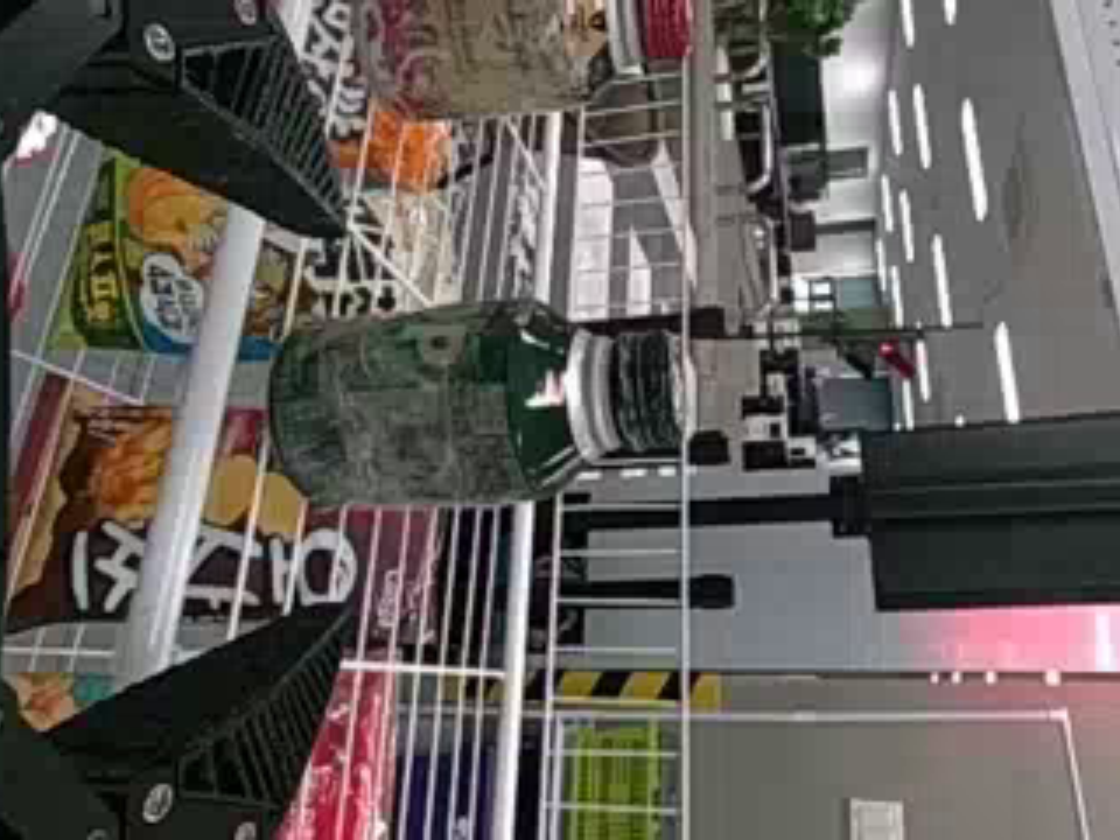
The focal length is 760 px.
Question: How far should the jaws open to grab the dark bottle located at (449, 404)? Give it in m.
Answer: About 0.062m

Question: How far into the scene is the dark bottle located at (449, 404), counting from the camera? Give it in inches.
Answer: About 9.0in

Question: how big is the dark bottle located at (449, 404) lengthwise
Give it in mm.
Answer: About 133mm

